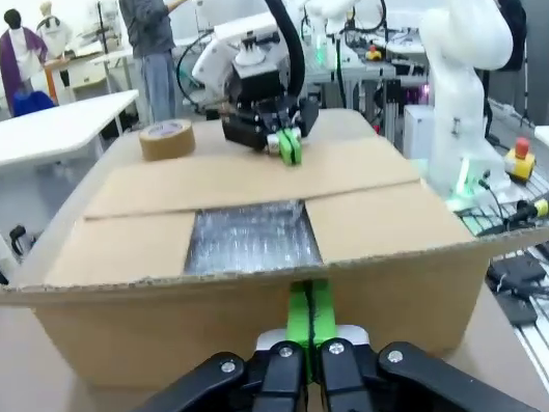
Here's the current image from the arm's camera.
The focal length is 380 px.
In this image, the depth of the bubble wrap at <251, 237> is roughly 30.6 centimetres.
Of the spot at pixel <133, 161> and the spot at pixel <510, 317>, nearest the camera position is the spot at pixel <510, 317>.
In this photo, of the spot at pixel <186, 355> and the spot at pixel <294, 355>, the more distant one is the spot at pixel <186, 355>.
Looking at the spot at pixel <93, 107> and the spot at pixel <95, 378>, what sits nearer the lens is the spot at pixel <95, 378>.
The picture puts the spot at pixel <110, 272> at a depth of 27.6 centimetres.
A straight line from the spot at pixel <186, 355> to the bubble wrap at <251, 237> would be 10.9 centimetres long.
